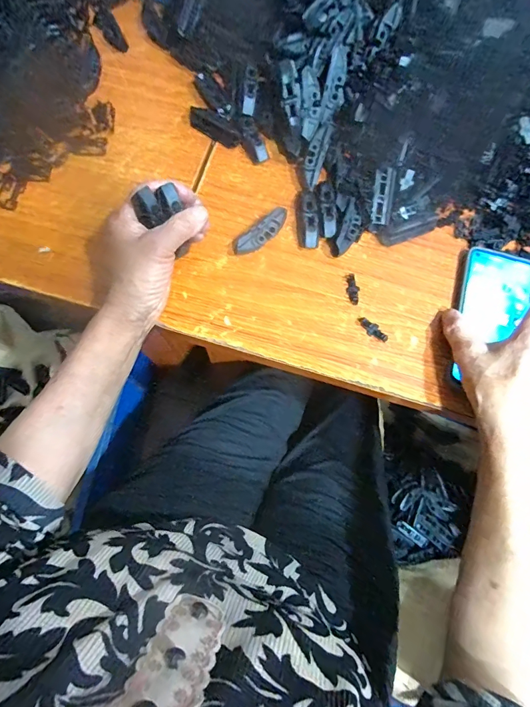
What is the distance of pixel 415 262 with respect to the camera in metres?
0.43

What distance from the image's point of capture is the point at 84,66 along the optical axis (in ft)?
1.57

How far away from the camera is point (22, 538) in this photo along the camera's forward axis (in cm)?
29.7

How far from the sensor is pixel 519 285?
421mm

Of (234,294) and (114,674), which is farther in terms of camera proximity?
(234,294)

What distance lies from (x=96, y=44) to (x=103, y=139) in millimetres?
149

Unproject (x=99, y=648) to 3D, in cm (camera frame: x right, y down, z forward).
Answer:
(-8.9, 15.9, 20.6)

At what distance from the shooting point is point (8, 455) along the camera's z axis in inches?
12.52

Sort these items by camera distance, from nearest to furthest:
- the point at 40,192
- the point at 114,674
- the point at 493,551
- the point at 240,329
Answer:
the point at 114,674 → the point at 493,551 → the point at 240,329 → the point at 40,192

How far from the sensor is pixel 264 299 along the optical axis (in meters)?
0.41

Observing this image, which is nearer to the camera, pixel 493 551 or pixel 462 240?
pixel 493 551

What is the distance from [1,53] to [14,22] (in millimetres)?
42

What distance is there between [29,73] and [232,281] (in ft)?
1.18

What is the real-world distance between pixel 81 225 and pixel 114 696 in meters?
0.42

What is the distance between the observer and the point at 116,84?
0.48 meters

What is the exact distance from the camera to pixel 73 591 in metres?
0.24

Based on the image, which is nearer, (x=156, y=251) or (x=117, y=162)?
(x=156, y=251)

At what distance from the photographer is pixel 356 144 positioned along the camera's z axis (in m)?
0.43

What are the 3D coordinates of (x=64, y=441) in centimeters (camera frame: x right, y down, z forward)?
(-17.7, 7.8, 33.9)

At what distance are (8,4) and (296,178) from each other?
39.6cm

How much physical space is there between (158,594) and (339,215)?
384 mm

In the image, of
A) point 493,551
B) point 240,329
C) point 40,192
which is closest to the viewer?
point 493,551

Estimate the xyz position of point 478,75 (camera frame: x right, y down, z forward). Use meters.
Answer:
(0.216, -0.282, 0.388)
